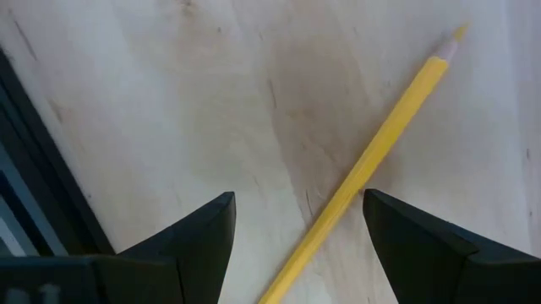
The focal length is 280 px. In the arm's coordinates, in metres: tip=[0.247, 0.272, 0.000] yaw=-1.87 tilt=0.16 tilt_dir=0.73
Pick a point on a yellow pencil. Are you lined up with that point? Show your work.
Yellow pencil: at (427, 78)
Where the gripper would land: (299, 195)
Gap right in the picture ≈ 0.045 m
Gap up in the picture ≈ 0.048 m
Picture right, in the arm's axes = (cos(yaw), sin(yaw)) = (cos(-1.87), sin(-1.87)) = (-0.295, -0.956)
Picture up, in the arm's axes = (-sin(yaw), cos(yaw)) = (0.956, -0.295)
Move = gap right × picture right + gap up × picture up = 0.045 × (-0.295, -0.956) + 0.048 × (0.956, -0.295) = (0.033, -0.057) m
New position = tip + move = (0.247, 0.272) + (0.033, -0.057) = (0.280, 0.215) m
Distance to move = √(0.033² + (-0.057)²) = 0.066 m
Lined up (within 0.02 m)? 0.066 ≥ 0.02, so no
